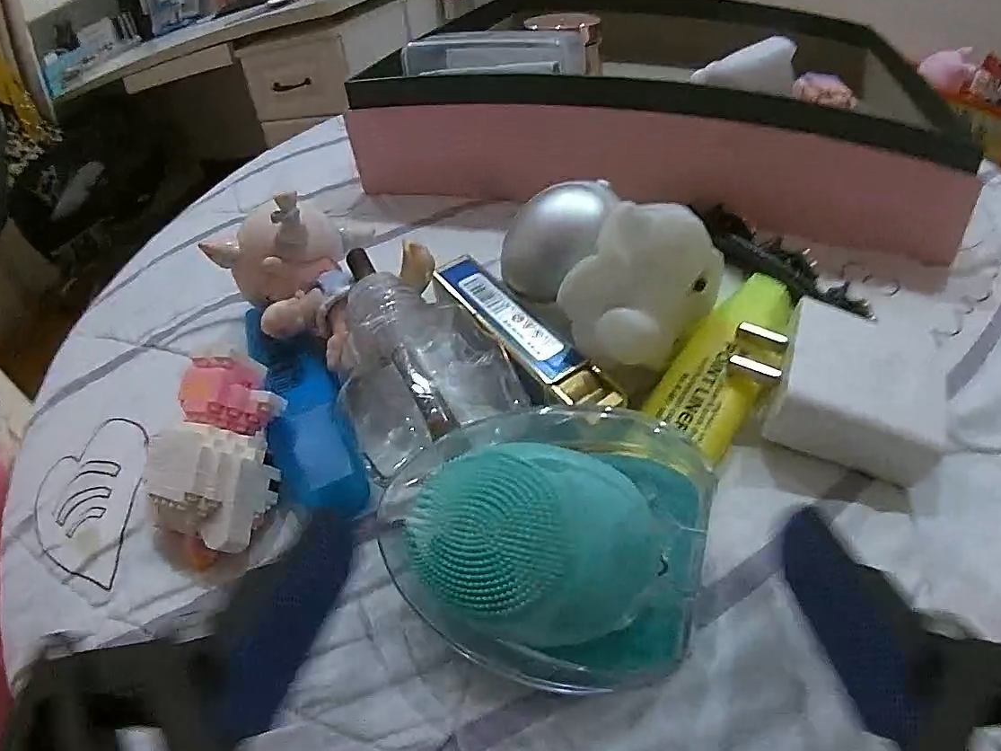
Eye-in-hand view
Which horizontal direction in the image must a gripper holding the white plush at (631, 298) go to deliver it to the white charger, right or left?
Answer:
Right
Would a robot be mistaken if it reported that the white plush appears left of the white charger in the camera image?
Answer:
No
